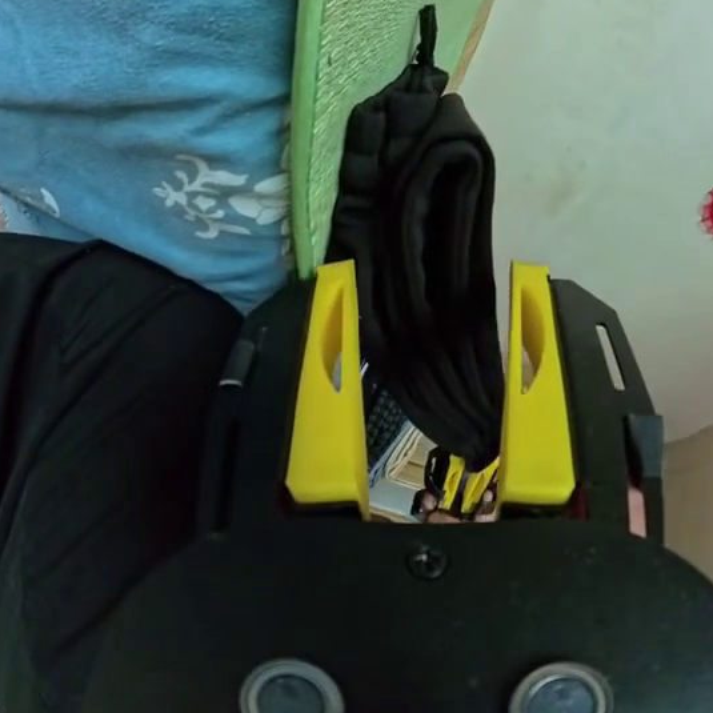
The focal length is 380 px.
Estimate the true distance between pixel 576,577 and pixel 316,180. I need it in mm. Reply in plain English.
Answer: Taking depth into account, pixel 576,577 and pixel 316,180 are 156 mm apart.
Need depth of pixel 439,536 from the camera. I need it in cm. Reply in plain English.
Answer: Seen from the camera, pixel 439,536 lies at a depth of 6 cm.
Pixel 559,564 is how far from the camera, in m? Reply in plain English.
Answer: The z-distance from the camera to pixel 559,564 is 0.05 m.
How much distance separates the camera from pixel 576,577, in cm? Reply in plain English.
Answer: The range from the camera to pixel 576,577 is 5 cm.
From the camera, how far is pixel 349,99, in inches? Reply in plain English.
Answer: Relative to the camera, pixel 349,99 sits at a depth of 5 in.
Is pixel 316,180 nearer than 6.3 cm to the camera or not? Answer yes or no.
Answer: no
